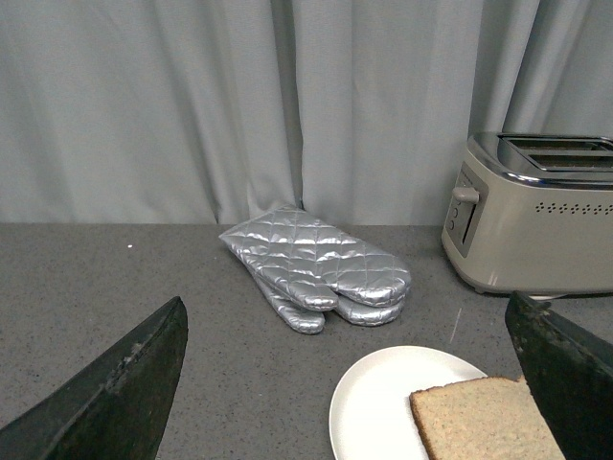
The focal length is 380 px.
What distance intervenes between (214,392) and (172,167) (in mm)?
370

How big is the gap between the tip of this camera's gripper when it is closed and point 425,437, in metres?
0.310

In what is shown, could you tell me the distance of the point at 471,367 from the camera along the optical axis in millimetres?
411

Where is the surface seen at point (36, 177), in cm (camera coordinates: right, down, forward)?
(-43.8, -9.4, 61.6)

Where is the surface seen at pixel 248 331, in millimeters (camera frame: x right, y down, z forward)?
(-70, 116, 465)

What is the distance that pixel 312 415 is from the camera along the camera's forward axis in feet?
1.224

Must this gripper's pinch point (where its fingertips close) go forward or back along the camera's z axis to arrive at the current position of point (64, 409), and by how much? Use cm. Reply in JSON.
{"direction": "back", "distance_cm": 4.0}

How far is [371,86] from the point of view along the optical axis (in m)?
0.556

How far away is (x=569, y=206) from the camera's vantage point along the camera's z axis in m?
0.431

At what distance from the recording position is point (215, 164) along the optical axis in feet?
2.029

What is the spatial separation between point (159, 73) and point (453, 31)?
40.4cm

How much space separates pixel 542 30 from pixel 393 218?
342 millimetres

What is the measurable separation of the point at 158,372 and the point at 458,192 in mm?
467

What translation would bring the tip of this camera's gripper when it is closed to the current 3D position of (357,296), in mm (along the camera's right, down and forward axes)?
(53, 57, 369)

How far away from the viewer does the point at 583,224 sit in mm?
446

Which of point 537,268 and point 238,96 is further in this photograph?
point 238,96

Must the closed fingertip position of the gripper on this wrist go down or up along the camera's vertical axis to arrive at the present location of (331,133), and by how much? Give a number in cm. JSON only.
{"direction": "up", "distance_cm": 17.0}

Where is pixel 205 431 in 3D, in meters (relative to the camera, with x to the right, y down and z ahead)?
(-0.094, 0.183, 0.355)

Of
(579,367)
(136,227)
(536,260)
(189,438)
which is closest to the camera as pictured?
(579,367)

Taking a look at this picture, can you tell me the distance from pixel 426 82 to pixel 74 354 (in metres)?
0.569

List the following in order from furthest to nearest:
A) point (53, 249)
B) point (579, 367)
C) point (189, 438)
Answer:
point (53, 249), point (189, 438), point (579, 367)

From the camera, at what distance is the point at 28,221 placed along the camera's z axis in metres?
0.659

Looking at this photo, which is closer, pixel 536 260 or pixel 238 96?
pixel 536 260

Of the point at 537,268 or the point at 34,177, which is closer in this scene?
the point at 537,268

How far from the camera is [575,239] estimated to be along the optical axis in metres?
0.459

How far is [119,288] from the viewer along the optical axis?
0.519m

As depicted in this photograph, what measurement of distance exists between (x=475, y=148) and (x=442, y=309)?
21.6 centimetres
